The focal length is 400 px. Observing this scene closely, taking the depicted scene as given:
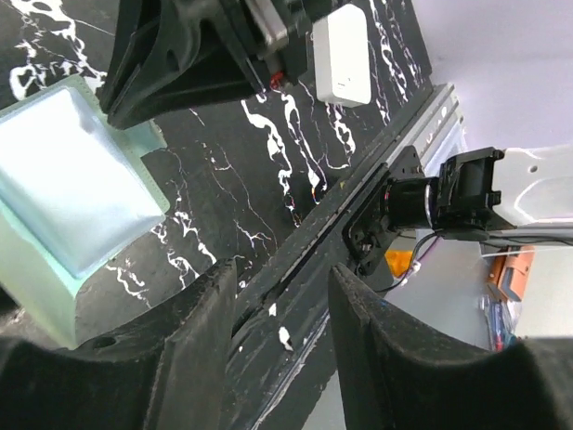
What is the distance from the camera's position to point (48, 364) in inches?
1.46

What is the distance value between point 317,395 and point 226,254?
186 mm

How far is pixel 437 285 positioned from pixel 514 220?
9.87 inches

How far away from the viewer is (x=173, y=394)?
0.07 meters

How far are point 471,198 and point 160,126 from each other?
0.30 meters

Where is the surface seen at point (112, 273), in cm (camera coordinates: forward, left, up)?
(26.1, 11.3, -3.8)

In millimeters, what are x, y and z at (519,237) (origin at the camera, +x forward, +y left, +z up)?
(697, -408, -39)

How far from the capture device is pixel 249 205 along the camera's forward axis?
13.69 inches

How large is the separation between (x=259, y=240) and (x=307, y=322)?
0.350 ft

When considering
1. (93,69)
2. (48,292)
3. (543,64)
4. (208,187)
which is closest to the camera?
(48,292)

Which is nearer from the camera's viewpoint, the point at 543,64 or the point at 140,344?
the point at 140,344

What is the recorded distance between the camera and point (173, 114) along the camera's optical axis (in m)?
0.30

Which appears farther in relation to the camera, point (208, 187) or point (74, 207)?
point (208, 187)

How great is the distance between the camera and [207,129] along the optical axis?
0.32 m

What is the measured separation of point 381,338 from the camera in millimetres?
76

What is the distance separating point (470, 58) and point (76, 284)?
632mm

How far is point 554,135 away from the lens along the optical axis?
0.63m

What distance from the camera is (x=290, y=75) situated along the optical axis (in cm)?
18.7

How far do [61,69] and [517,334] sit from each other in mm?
937

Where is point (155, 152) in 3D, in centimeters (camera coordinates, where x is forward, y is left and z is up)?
(28.6, 9.3, 4.4)

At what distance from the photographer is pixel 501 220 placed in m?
0.39

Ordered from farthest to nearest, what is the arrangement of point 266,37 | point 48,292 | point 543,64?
point 543,64, point 48,292, point 266,37

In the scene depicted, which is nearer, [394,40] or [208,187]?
[208,187]
